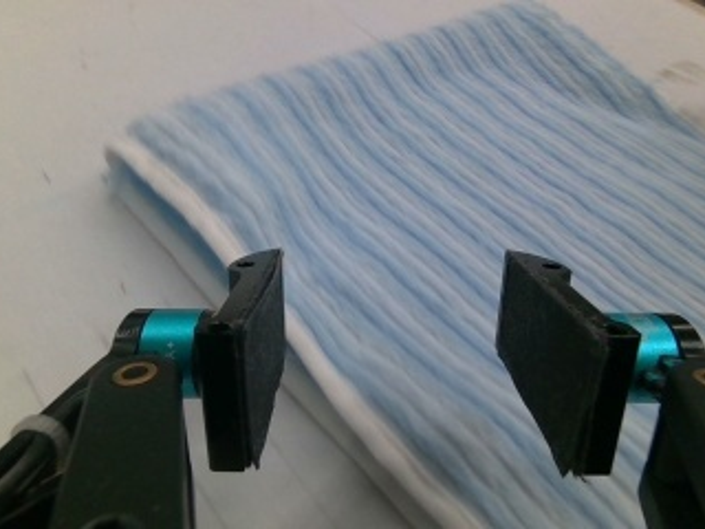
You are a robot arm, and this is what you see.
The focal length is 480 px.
Input: Give me the direct distance from the towel @ [494, 208] to pixel [291, 173]. Give it in inches. A rough figure will do.
Output: 3 in
Input: Pixel [102, 197] and pixel [358, 162]: which of them is farther from the lens?
Output: Pixel [358, 162]
Input: Give me the range from the camera to pixel [505, 56]. Give it in inches. A rough figure will do.
Output: 10 in
Input: I need to know which of pixel [291, 173] and pixel [554, 472] is farther from the camera.
Output: Pixel [291, 173]
Input: Depth check: which is nearer the camera, pixel [615, 42] or pixel [42, 54]?
Output: Pixel [42, 54]
